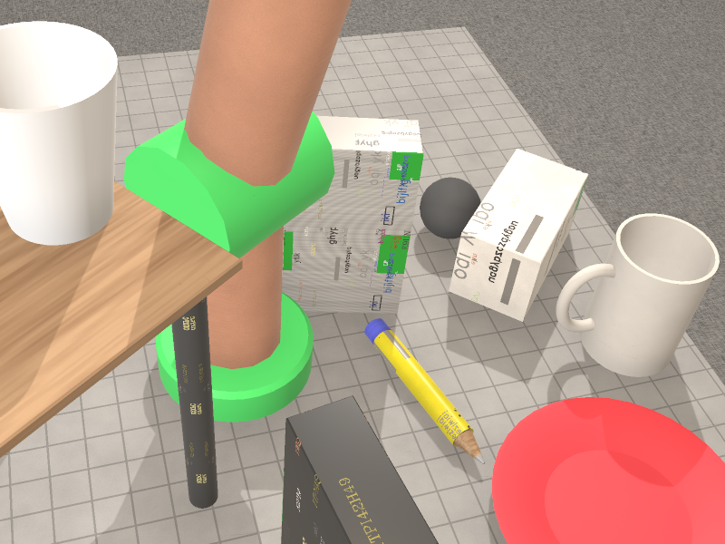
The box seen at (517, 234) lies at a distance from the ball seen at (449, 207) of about 7.8 cm.
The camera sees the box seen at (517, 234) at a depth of 72.3 cm.
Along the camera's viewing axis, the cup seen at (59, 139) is 40.1 cm out.
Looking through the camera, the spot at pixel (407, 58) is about 103.0 cm away.
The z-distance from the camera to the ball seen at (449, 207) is 77.7 cm.
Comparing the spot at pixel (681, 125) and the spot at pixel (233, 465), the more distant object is the spot at pixel (681, 125).
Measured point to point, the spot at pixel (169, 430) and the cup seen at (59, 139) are 30.1 cm apart.
